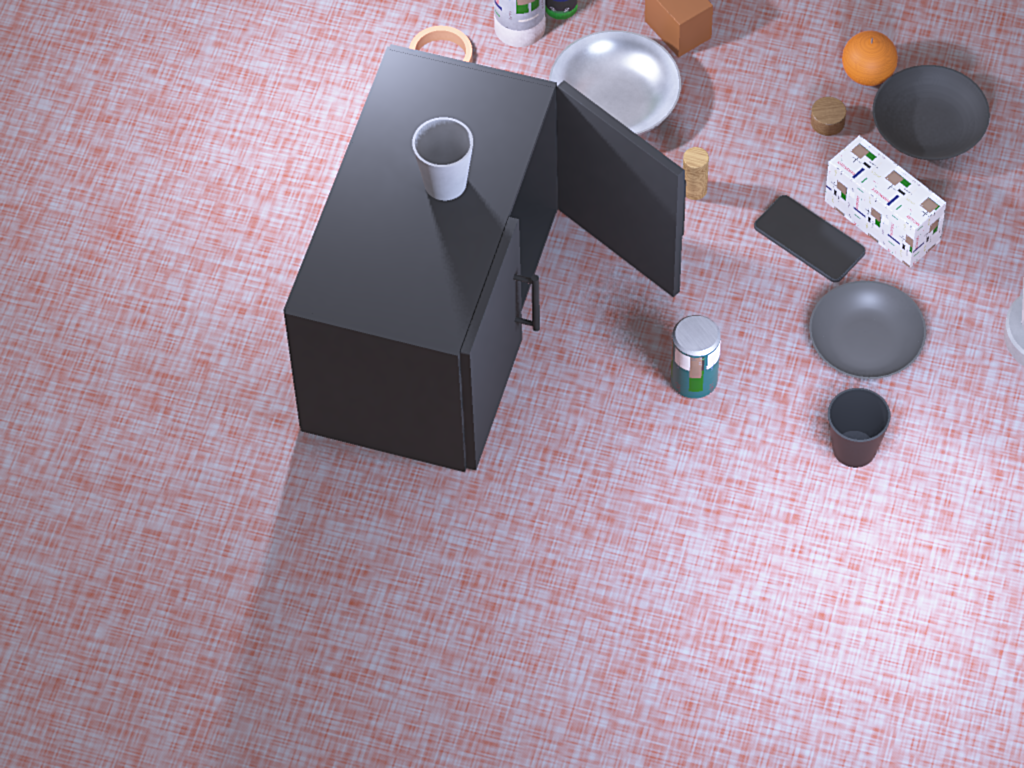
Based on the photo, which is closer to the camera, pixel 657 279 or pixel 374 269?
pixel 374 269

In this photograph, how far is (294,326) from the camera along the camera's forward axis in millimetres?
4575

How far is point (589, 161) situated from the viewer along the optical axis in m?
4.820

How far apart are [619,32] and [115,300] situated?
84.4cm

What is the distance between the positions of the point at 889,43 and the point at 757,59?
7.95 inches

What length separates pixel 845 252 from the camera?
494.2 centimetres

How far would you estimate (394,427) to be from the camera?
4725 millimetres

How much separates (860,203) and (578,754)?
3.039 feet

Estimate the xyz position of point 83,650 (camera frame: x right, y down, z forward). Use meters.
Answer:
(-0.574, 0.357, 4.641)

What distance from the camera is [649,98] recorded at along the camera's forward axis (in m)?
5.094

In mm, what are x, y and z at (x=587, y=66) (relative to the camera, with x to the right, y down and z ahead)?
(111, -469, 5116)

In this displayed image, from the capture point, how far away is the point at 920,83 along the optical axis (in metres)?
5.083

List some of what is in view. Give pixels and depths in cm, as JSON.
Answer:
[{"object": "cylinder", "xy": [696, 172], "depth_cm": 494.3}]

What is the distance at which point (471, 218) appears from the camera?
4.627 meters

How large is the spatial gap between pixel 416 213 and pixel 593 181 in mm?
331

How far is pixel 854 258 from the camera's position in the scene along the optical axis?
493.6 centimetres
